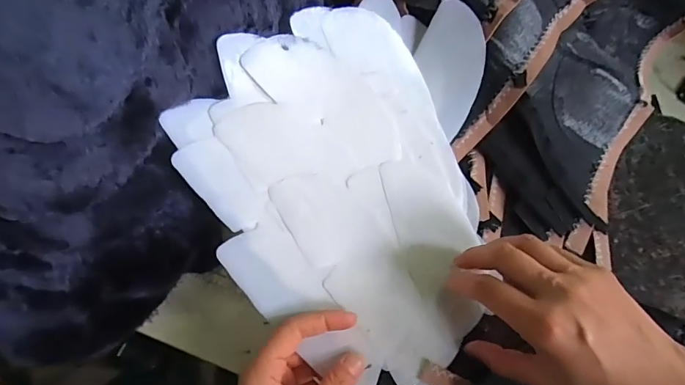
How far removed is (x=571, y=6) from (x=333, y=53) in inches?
9.00

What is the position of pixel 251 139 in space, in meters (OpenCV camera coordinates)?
(-0.070, -0.040, 0.328)

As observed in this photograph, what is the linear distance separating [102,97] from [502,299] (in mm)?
286

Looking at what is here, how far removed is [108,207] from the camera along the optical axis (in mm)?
312

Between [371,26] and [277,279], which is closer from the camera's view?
[277,279]

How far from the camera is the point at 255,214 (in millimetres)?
321

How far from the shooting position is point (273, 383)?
27.5 cm

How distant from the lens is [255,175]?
1.070 ft

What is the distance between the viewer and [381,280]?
1.094ft

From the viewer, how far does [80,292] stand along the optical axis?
1.057 ft

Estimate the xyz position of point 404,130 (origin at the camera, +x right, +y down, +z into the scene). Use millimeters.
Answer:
(54, -54, 372)

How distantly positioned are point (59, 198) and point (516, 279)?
31.6 centimetres

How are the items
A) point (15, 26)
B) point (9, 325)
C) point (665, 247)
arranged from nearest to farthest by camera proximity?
point (15, 26)
point (9, 325)
point (665, 247)

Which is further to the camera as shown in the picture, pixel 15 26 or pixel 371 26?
pixel 371 26

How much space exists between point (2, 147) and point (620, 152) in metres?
0.49

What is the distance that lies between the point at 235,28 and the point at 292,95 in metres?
0.06

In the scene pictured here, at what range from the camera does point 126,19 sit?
257 millimetres

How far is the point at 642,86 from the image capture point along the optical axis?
41.8 cm

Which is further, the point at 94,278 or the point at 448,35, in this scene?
the point at 448,35

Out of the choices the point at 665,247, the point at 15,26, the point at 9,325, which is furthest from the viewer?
the point at 665,247

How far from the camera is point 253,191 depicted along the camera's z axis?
324mm

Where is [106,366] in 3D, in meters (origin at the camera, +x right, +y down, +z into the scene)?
(-0.563, 0.416, 0.999)

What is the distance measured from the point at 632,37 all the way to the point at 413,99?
25.8 centimetres
